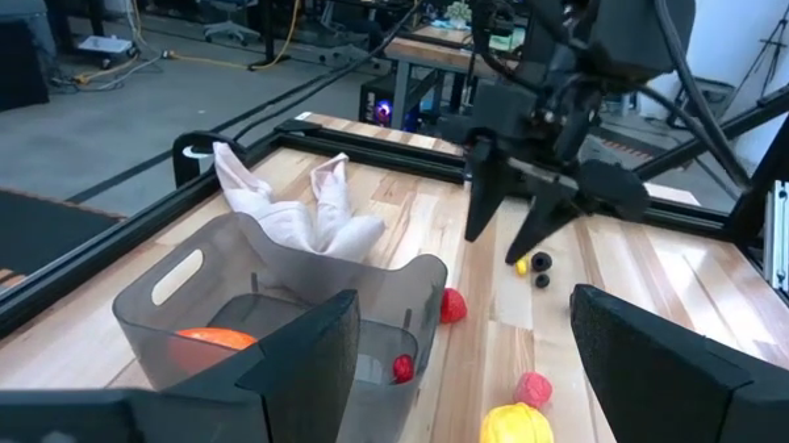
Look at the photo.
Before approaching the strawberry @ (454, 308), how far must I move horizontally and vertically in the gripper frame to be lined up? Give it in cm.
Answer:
Move the gripper 1.6 cm right and 14.8 cm down.
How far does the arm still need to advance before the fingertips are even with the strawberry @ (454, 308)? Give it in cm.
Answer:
25.5 cm from the fingertips.
